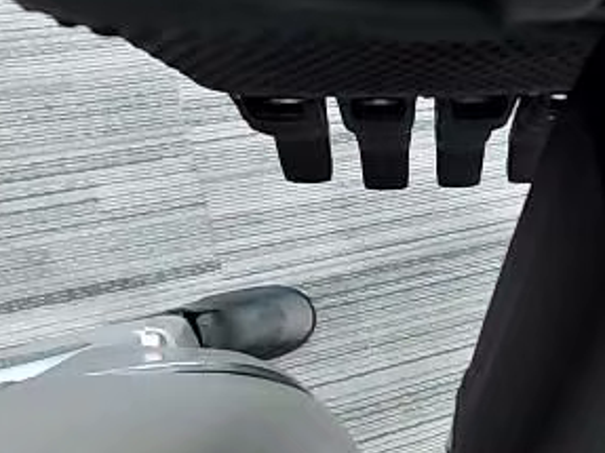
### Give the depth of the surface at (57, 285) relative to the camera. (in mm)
It's 599 millimeters away.

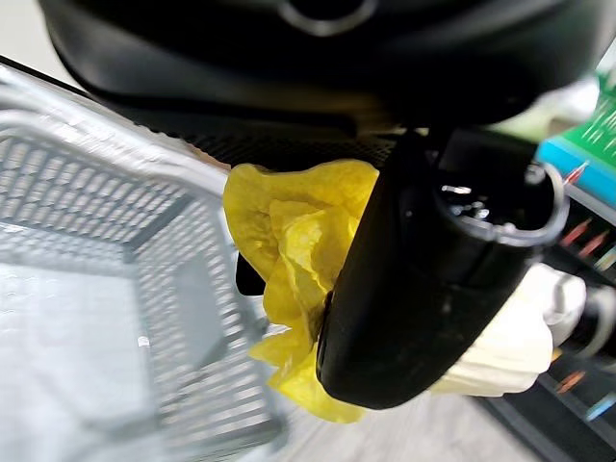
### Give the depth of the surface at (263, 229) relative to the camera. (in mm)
It's 104 millimeters away.

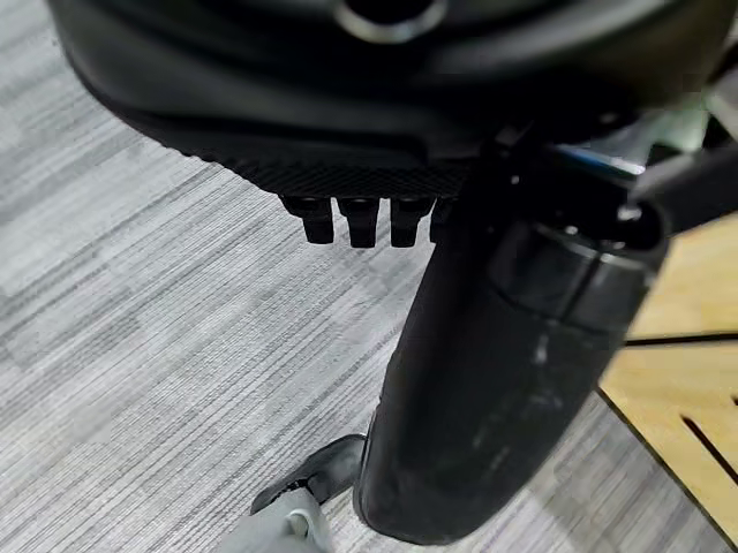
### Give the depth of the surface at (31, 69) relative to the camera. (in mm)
It's 641 millimeters away.

